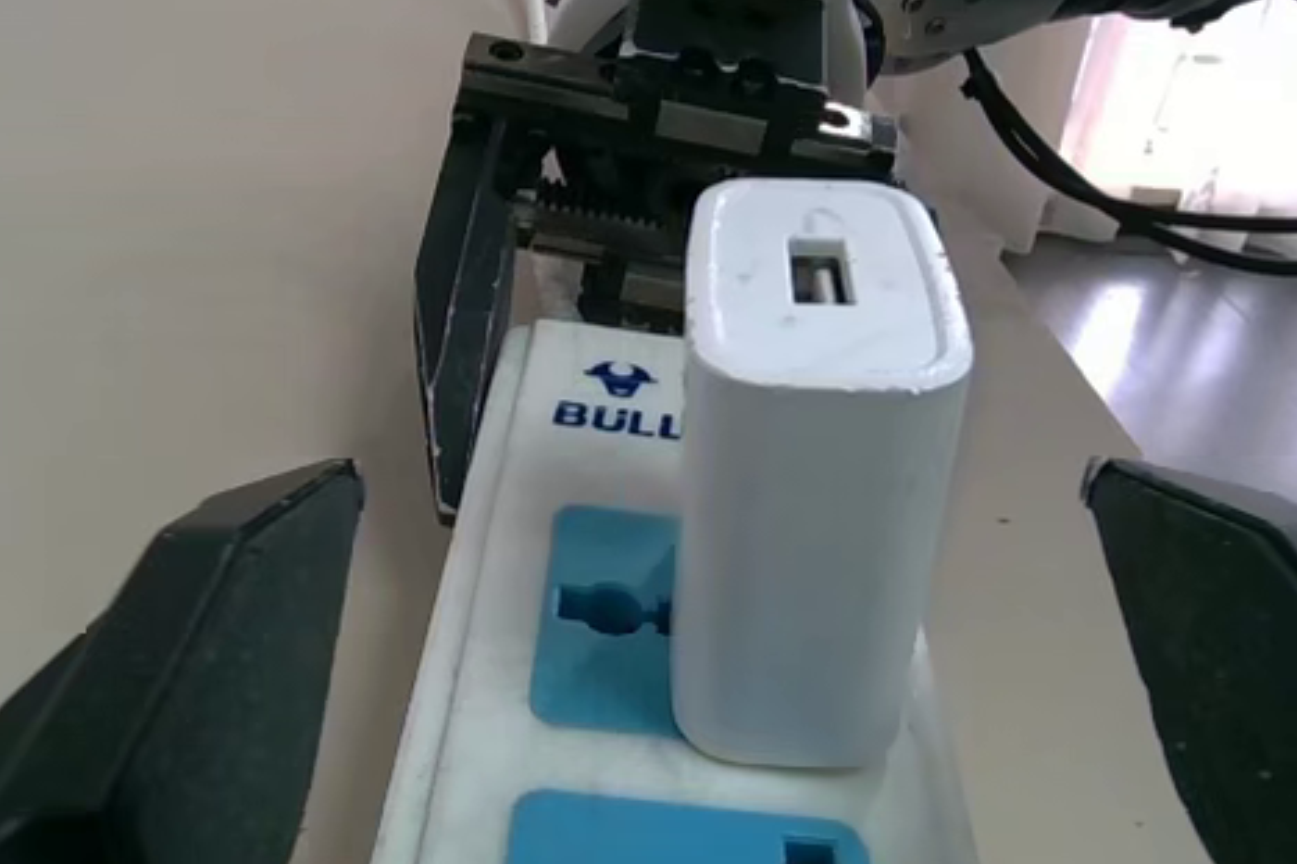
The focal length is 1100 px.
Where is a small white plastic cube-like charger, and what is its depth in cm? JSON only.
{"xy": [826, 315], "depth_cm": 9.2}
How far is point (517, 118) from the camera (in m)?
0.188
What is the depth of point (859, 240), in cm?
10.2
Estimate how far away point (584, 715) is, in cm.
11.1
